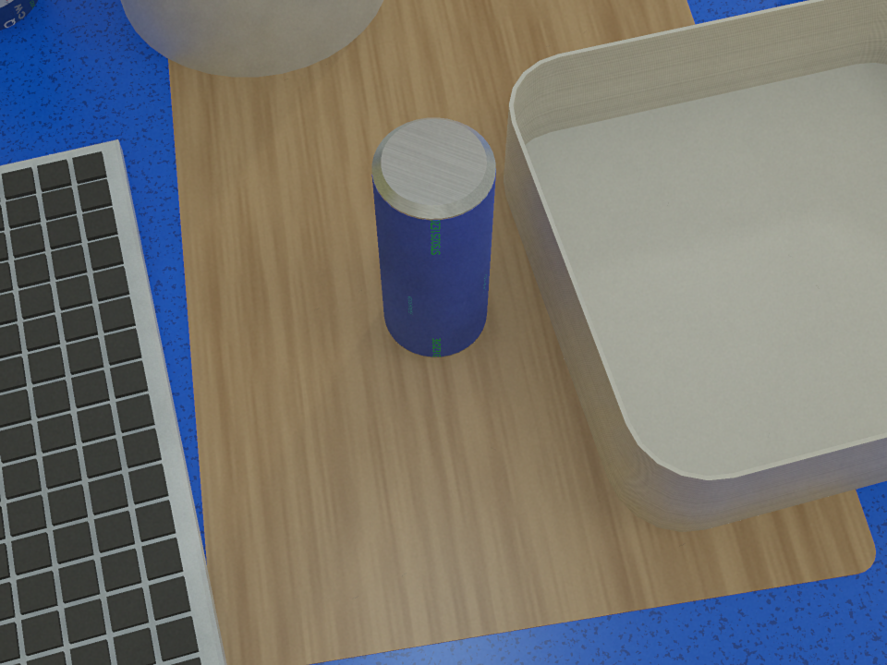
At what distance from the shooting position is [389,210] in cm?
52.5

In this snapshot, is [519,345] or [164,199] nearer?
[519,345]

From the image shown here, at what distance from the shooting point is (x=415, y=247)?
0.54 meters

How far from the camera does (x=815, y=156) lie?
688 mm

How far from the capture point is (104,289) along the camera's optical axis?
63.2 cm

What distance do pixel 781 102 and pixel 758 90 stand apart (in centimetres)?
1.5

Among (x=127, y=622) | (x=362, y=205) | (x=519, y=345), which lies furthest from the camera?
(x=362, y=205)

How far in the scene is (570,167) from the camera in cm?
68.5

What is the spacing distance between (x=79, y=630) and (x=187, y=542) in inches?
2.35

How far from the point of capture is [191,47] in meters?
0.70

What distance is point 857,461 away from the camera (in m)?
0.56

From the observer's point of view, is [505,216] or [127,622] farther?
[505,216]

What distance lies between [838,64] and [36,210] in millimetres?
456

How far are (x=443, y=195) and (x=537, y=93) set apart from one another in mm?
166

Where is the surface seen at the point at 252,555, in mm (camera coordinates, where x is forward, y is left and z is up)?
(582, 90, -105)

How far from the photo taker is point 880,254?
2.158 ft

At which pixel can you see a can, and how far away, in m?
(434,234), 0.527 m

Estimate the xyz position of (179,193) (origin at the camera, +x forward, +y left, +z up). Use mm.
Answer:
(680, 145, 76)
